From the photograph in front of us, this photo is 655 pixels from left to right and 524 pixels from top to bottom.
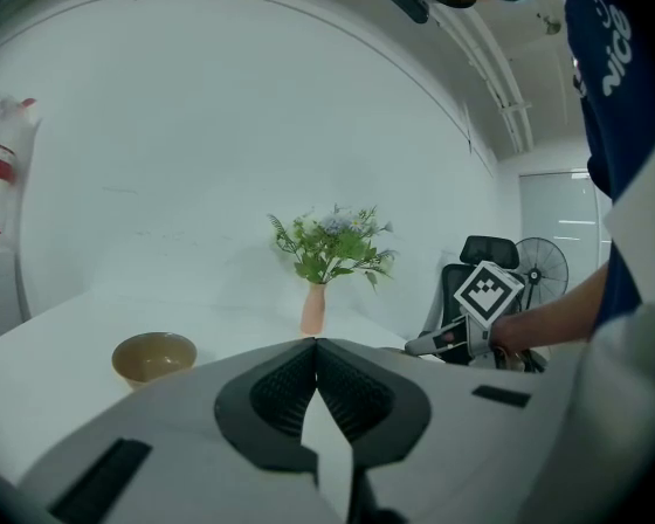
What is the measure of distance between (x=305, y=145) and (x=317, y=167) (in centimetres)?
8.7

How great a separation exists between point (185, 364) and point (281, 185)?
0.50 m

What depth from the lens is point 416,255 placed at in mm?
873

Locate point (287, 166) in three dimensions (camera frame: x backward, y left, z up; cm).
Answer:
(-50.3, 12.6, 30.3)

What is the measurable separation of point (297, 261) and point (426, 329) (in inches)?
37.84

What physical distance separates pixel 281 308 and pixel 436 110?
160.2 cm

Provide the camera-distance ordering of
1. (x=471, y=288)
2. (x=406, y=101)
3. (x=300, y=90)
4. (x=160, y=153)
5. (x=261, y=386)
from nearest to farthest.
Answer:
(x=261, y=386) < (x=471, y=288) < (x=160, y=153) < (x=300, y=90) < (x=406, y=101)

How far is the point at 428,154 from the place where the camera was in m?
0.86

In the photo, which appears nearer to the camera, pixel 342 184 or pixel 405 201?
pixel 342 184

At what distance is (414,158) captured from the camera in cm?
79.9

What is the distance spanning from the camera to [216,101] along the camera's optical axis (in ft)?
1.17

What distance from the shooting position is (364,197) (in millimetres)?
663

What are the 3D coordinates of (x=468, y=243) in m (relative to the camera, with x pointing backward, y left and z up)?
(-0.893, -0.829, 0.094)

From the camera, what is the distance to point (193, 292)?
1.387 ft

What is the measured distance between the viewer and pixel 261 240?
0.50 meters

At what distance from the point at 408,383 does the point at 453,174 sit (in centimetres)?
145.7

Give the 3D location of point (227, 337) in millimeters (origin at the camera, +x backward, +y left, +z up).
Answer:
(-335, 214, -168)

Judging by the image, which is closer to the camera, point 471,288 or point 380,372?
point 380,372

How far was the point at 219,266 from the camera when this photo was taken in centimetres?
45.1

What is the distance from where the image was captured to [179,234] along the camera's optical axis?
1.262ft

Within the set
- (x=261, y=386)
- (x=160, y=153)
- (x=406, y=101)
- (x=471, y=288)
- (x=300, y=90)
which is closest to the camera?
(x=261, y=386)

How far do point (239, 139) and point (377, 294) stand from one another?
2.552ft
